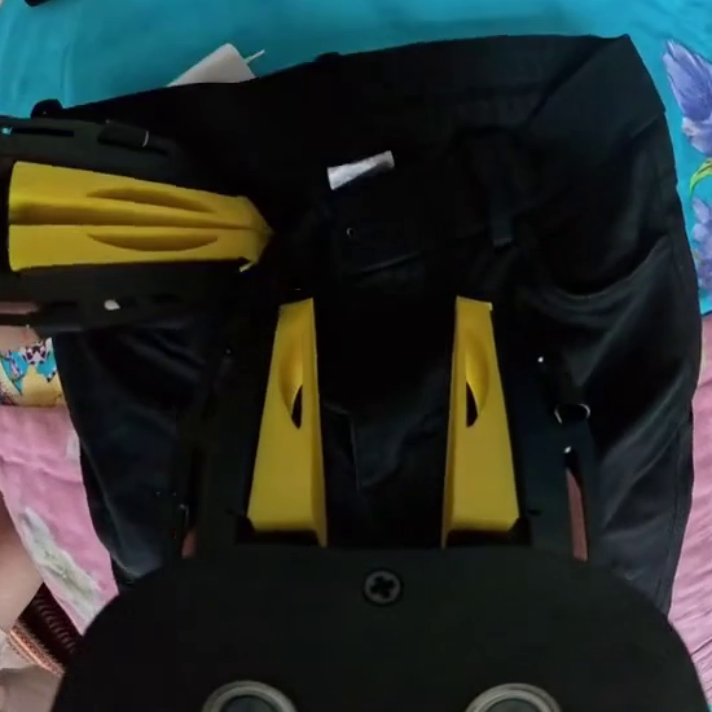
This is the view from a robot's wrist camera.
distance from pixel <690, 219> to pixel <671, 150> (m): 0.066
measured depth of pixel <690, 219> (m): 0.171
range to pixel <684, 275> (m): 0.155
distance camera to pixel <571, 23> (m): 0.143
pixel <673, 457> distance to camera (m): 0.187
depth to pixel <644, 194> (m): 0.143
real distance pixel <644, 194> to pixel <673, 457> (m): 0.175
